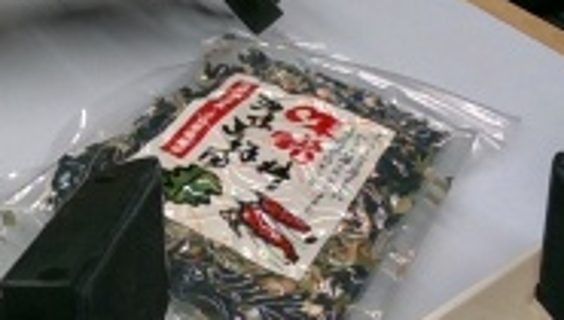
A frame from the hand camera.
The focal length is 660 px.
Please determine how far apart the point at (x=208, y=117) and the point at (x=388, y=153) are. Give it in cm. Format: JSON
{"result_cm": 9.4}
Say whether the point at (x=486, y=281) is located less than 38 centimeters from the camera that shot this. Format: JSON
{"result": true}
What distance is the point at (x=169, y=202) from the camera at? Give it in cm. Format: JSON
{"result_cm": 29.5}
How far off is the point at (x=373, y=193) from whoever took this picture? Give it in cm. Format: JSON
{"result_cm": 31.7}
